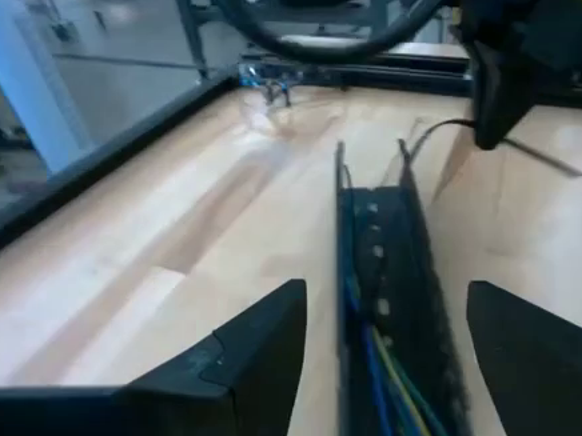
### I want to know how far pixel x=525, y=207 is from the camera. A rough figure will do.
12 in

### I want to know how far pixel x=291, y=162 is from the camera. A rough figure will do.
16 in

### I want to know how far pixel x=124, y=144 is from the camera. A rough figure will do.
18 in

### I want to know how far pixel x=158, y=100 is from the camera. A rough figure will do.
114 in

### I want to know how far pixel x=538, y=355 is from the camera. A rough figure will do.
3 in

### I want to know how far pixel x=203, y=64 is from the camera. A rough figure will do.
118 in

